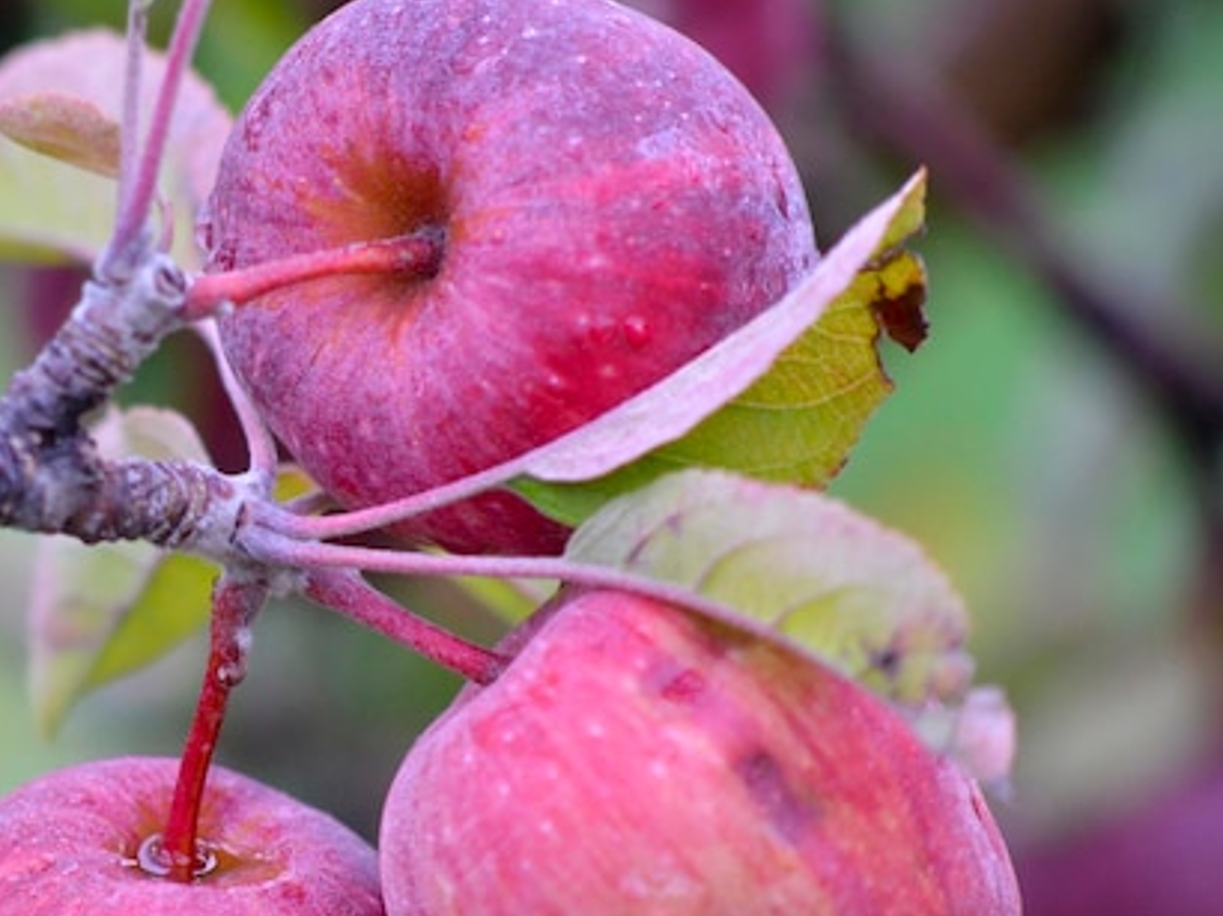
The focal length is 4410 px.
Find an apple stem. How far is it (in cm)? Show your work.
Location: (210, 720)
Edge pixels: (171, 878), (243, 574)
Size in pixels = sqrt((243 - 171)**2 + (878 - 574)**2) = 312 px
Real size ~ 3.2 cm
Distance = focal length * real size / size in pixels = 4410 * 3.2 / 312 = 45.2 cm
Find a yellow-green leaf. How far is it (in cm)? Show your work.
Location: (797, 577)
Edge pixels: (618, 499), (967, 648)
Size in pixels = sqrt((967 - 618)**2 + (648 - 499)**2) = 379 px
Real size ~ 3.7 cm
Distance = focal length * real size / size in pixels = 4410 * 3.7 / 379 = 43.1 cm
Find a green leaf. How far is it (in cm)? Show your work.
Location: (762, 383)
Edge pixels: (553, 514), (923, 275)
Size in pixels = sqrt((923 - 553)**2 + (514 - 275)**2) = 440 px
Real size ~ 4.4 cm
Distance = focal length * real size / size in pixels = 4410 * 4.4 / 440 = 44.1 cm
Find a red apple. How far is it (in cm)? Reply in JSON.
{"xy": [690, 884], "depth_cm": 42.7}
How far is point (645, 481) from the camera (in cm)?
44.3
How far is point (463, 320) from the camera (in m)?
0.44
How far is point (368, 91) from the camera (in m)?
0.45
